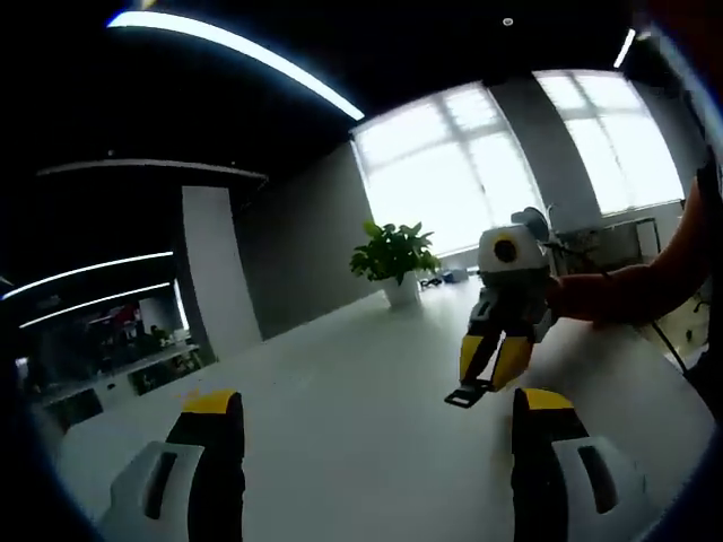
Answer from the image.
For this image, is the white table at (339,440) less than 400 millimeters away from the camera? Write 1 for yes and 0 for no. 1
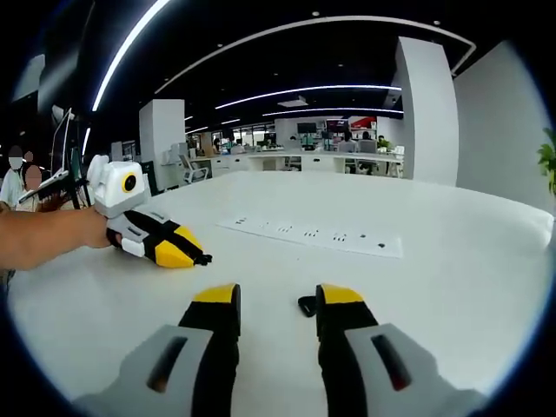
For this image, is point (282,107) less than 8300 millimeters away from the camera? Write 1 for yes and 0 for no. 1
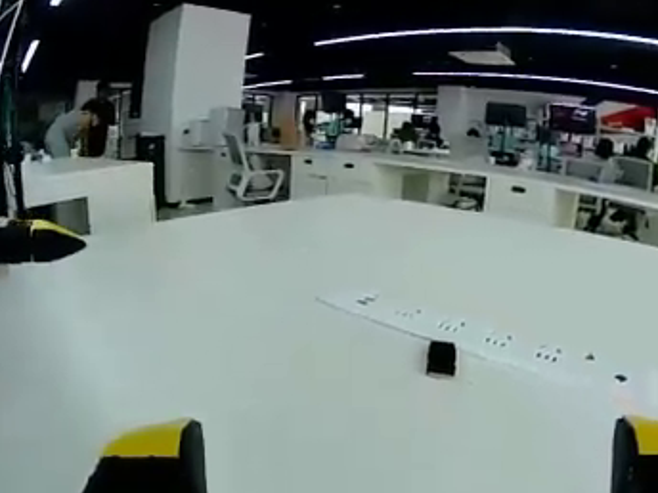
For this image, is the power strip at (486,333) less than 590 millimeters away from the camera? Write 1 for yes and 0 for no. 1
